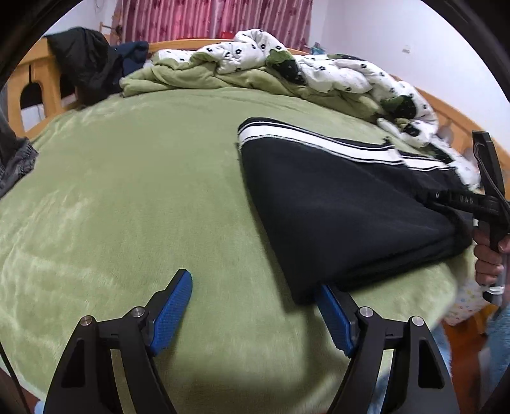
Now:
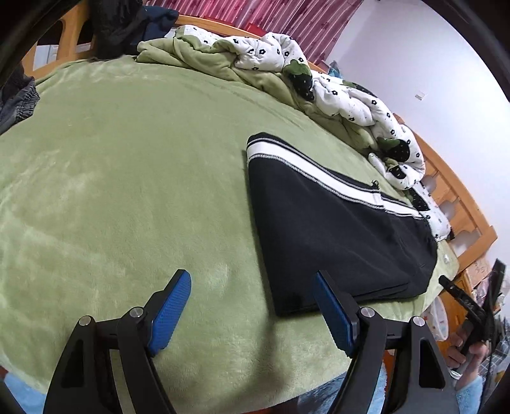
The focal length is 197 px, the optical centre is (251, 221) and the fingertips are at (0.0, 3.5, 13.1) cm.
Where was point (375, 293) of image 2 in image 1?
[418, 251]
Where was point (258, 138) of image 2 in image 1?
[246, 124]
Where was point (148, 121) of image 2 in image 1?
[137, 144]
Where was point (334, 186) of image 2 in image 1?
[343, 151]
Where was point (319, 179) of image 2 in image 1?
[323, 146]
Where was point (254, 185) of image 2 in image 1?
[249, 168]
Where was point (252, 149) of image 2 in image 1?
[242, 135]
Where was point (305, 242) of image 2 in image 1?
[317, 213]
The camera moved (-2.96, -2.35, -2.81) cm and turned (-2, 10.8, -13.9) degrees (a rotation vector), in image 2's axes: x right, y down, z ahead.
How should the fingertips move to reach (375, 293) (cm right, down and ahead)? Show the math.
Same point in image 1: (418, 251)
Lens distortion: too large to triangulate
Depth by eye ≈ 18.2 cm
Right of the camera ≈ 14.2 cm
Down from the camera ≈ 8.2 cm
Offset = (right, down, depth) − fingertips = (14.2, 8.2, 18.2) − (0.0, 3.5, 13.1) = (14.2, 4.7, 5.1) cm
Between the fingers? no
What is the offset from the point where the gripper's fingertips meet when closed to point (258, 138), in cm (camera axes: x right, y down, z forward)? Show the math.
Same point in image 1: (246, 124)
Lens distortion: too large to triangulate
Depth by eye ≈ 26.8 cm
Right of the camera ≈ 0.9 cm
Down from the camera ≈ -12.2 cm
Offset = (right, down, depth) − fingertips = (0.9, -12.2, 26.8) − (0.0, 3.5, 13.1) = (0.9, -15.7, 13.7) cm
Between the fingers? no
